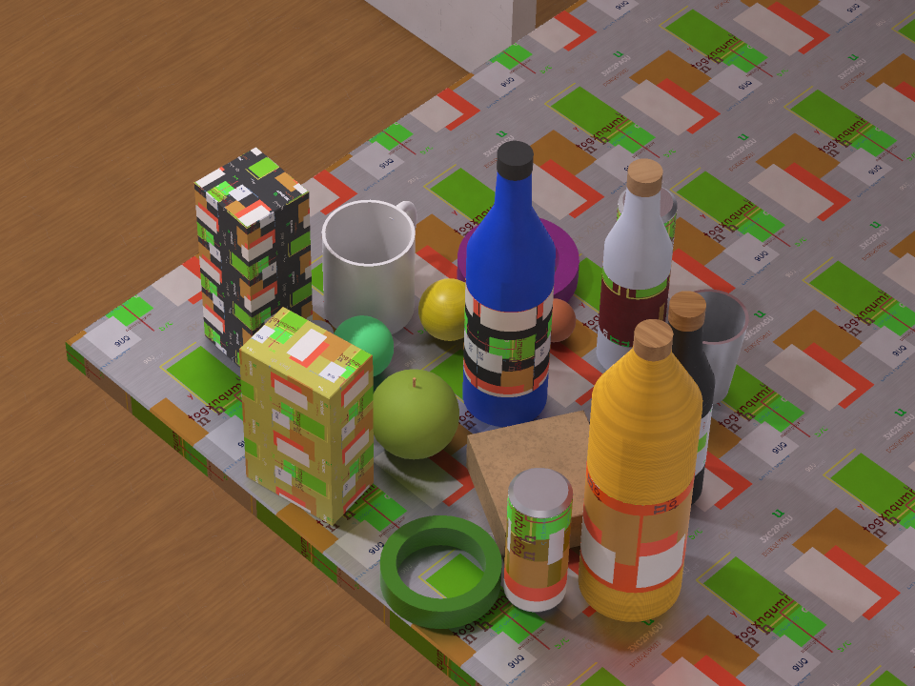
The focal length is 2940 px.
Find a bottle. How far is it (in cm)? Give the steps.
Location: (634, 265)
Edge pixels: (604, 262), (670, 267)
Apparent size = sqrt((670 - 604)^2 + (267 - 262)^2) = 66 px
Real size: about 5.8 cm
Depth = focal length * real size / apparent size = 2940 * 5.8 / 66 = 258.4 cm
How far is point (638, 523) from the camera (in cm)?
237.0
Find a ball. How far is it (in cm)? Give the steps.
Location: (443, 309)
Edge pixels: (441, 279), (441, 339)
Apparent size = 339 - 279 = 60 px
Real size: about 5.4 cm
Depth = focal length * real size / apparent size = 2940 * 5.4 / 60 = 264.6 cm
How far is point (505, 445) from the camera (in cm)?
254.0
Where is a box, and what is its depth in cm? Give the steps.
Location: (308, 414)
Edge pixels: (243, 417), (373, 414)
Apparent size = sqrt((373 - 243)^2 + (417 - 414)^2) = 130 px
Real size: about 11.2 cm
Depth = focal length * real size / apparent size = 2940 * 11.2 / 130 = 253.3 cm
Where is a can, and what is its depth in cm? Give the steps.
Location: (538, 539)
Edge pixels: (506, 538), (569, 541)
Apparent size = sqrt((569 - 506)^2 + (541 - 538)^2) = 63 px
Real size: about 5.2 cm
Depth = focal length * real size / apparent size = 2940 * 5.2 / 63 = 242.7 cm
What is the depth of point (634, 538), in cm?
238.5
